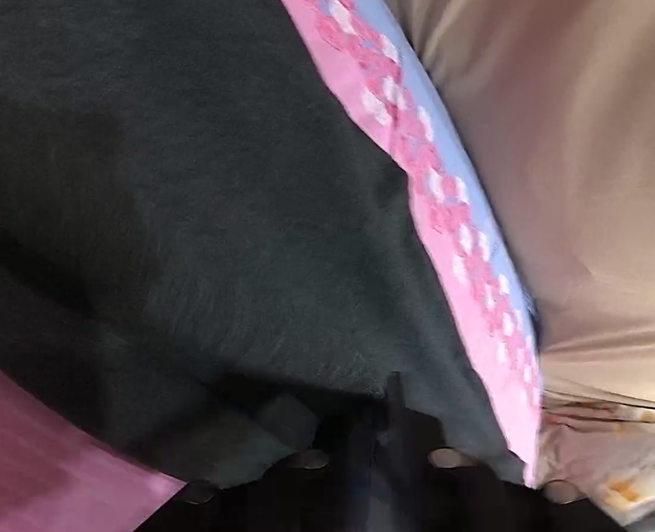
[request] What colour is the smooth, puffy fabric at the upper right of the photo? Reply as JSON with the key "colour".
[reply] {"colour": "beige"}
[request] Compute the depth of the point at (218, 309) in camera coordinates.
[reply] 0.119 metres
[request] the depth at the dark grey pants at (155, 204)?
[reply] 0.105 metres
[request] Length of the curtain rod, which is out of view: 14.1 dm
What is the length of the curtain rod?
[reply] 14.1 dm
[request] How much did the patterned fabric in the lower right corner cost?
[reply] I can't tell its price from the photo.
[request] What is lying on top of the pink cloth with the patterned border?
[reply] A dark grey piece of fabric
